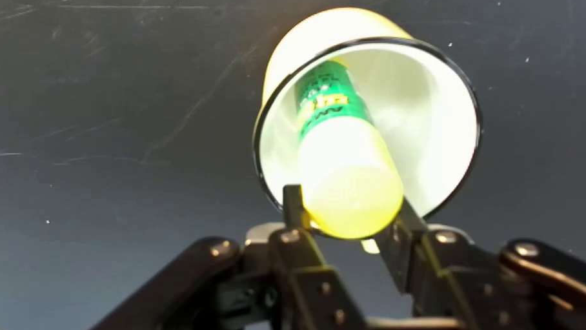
As seen in the photo, which lies farther from the camera: the surface at (119, 196) or the surface at (426, 195)? -> The surface at (119, 196)
Of the surface at (95, 61) and the surface at (369, 225), which has the smaller depth? -> The surface at (369, 225)
Distance of the surface at (426, 195) relative to the surface at (176, 228)? -> 18.4 cm
Which one's nearer, the surface at (176, 228) or the surface at (308, 4)? -> The surface at (308, 4)
Find the depth of the surface at (166, 207). -> 31.9 cm
How far do you reckon the surface at (95, 61) is from the surface at (166, 207)? -> 10.7 cm
